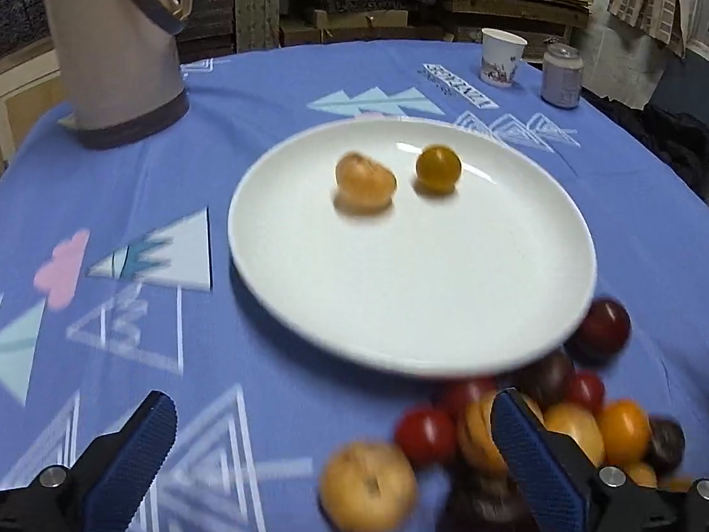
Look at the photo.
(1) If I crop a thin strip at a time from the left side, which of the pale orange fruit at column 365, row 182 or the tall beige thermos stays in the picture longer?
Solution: the pale orange fruit
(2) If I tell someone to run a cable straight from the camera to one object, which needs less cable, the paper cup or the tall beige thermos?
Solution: the tall beige thermos
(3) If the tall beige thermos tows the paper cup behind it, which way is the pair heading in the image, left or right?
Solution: left
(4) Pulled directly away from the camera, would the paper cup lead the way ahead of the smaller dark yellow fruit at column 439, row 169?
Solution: yes
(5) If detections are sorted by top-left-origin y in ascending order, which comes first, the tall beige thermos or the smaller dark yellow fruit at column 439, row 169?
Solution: the tall beige thermos
